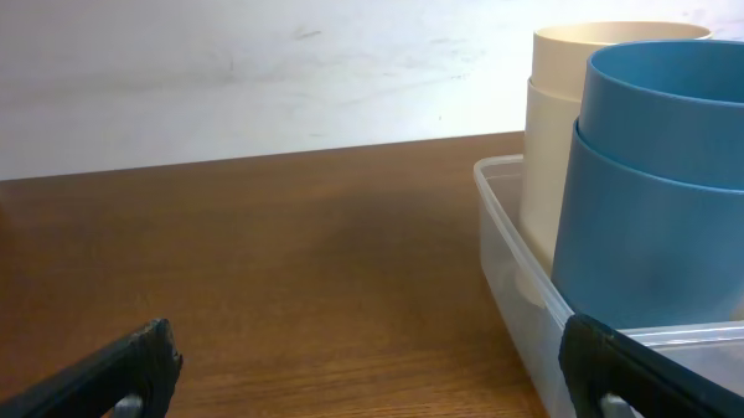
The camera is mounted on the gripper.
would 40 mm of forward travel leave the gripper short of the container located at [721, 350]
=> yes
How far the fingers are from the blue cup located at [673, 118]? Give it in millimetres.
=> about 127 mm
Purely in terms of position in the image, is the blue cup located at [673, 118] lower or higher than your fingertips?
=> higher
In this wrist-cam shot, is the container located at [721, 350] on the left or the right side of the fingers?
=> right
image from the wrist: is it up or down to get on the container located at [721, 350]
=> down
